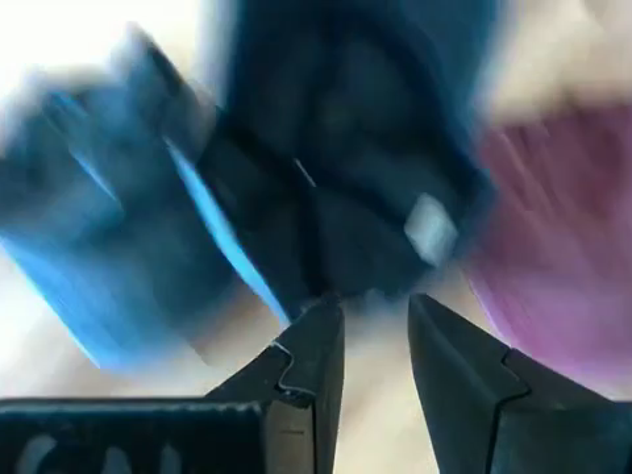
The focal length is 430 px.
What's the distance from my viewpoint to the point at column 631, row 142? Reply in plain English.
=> The point at column 631, row 142 appears at a camera distance of 33.4 centimeters.
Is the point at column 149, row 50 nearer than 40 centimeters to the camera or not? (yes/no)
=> yes
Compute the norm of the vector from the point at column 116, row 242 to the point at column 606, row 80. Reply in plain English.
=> In the real scene, the point at column 116, row 242 and the point at column 606, row 80 are separated by 39.6 centimeters, point to point.
